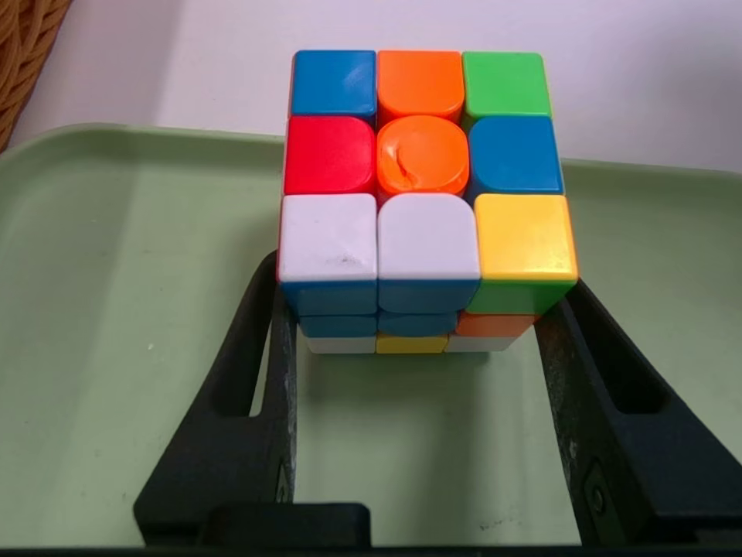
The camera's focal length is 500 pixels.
From the camera's point of view, which is nearer: the cube located at (530, 273) or the green tray? Use a full sentence.
Of the cube located at (530, 273) and the green tray, the camera is closer to the cube.
Can you estimate how wide the cube located at (530, 273) actually is? Use a full sentence.
The cube located at (530, 273) measures 1.9 centimeters across.
